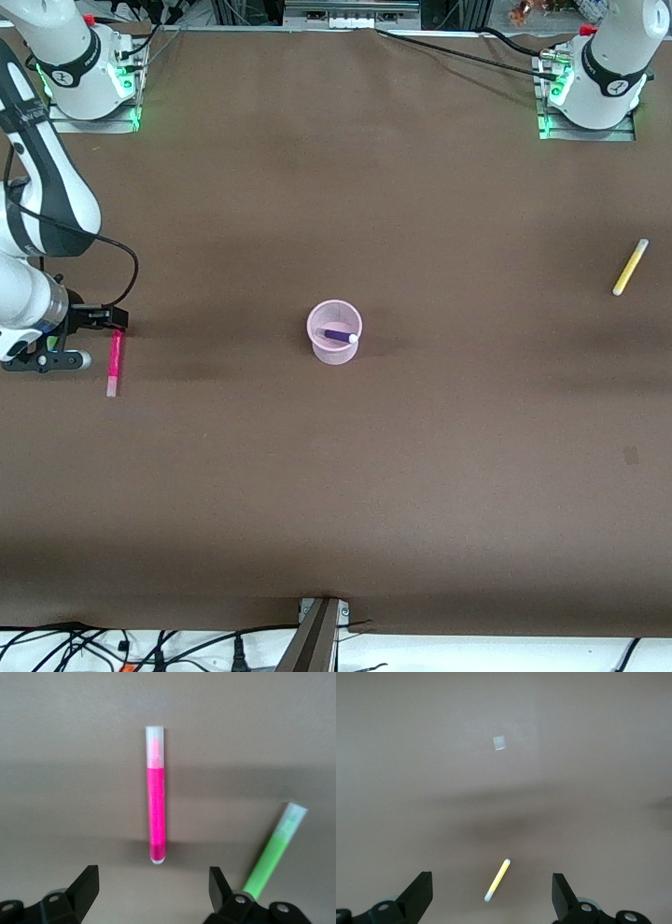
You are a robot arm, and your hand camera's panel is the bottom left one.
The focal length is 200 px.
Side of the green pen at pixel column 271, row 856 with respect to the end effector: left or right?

The answer is right.

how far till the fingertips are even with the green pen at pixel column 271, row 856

32 millimetres ahead.

